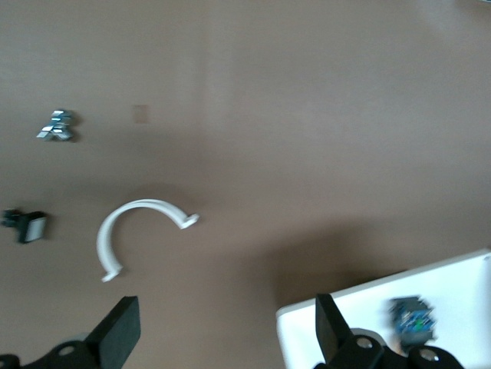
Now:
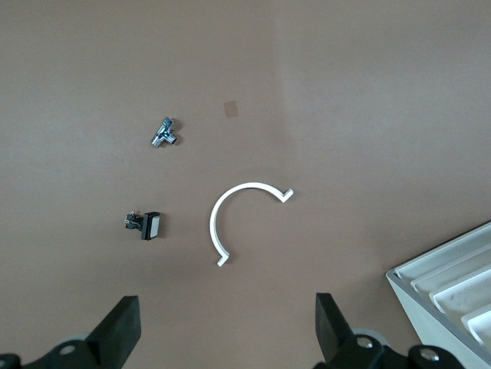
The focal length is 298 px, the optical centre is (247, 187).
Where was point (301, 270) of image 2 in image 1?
[194, 296]
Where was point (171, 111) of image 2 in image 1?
[68, 103]
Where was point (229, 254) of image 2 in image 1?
[120, 269]
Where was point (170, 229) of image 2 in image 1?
[53, 235]
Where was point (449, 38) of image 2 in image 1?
[394, 85]
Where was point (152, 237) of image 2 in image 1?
[29, 242]
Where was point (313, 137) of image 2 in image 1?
[229, 163]
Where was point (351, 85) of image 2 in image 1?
[281, 114]
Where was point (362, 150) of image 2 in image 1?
[279, 186]
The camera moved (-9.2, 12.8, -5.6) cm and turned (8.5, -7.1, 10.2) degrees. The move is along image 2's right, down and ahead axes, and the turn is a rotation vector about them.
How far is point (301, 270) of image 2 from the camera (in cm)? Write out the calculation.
Same point in image 1: (194, 296)
Lens distortion: small
With the camera's turn undone = (194, 296) rotated by (-8.5, 7.1, -10.2) degrees = (254, 353)
Shift in y = 353 - 270 = 83 px
Pixels from centre = 353 - 187 = 166 px
Depth = (focal length * move down - pixels from centre * move ahead) / shift = (298 * 12.8 - 166 * (-5.6)) / 83 = (3814.4 - (-929.6)) / 83 = 4744 / 83 = 57.2 cm
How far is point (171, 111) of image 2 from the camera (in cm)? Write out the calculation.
Same point in image 1: (68, 103)
Lens distortion: small
With the camera's turn undone = (68, 103) rotated by (-8.5, 7.1, -10.2) degrees = (111, 179)
Shift in y = 179 - 111 = 68 px
Pixels from centre = 179 - 187 = -8 px
Depth = (focal length * move down - pixels from centre * move ahead) / shift = (298 * 12.8 - (-8) * (-5.6)) / 68 = (3814.4 - 44.8) / 68 = 3769.6 / 68 = 55.4 cm
